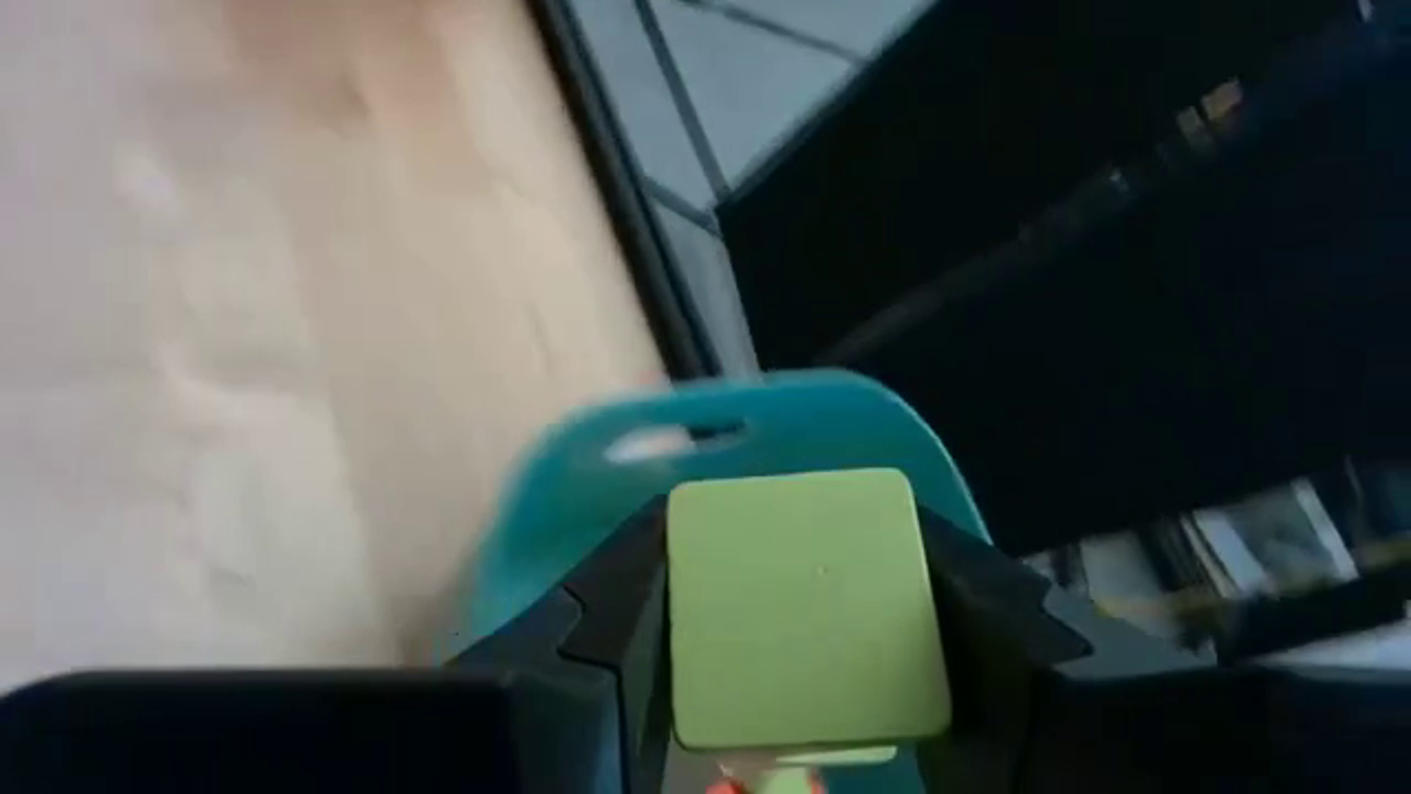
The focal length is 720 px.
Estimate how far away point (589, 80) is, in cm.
39.7
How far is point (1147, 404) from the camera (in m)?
1.122
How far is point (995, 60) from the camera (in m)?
1.208
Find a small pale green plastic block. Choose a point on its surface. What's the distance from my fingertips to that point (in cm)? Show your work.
Where the fingertips would meet: at (780, 521), depth ≈ 10.9 cm
Small pale green plastic block: at (805, 636), depth ≈ 8.0 cm
Ahead = object depth - fingertip depth = 8.0 - 10.9 = -2.9 cm
Right of the fingertips ≈ 0.0 cm
Down from the fingertips ≈ 0.8 cm
Total distance = sqrt(ahead^2 + right^2 + down^2) = sqrt((-2.9)^2 + 0.0^2 + 0.8^2) = 3.0 cm
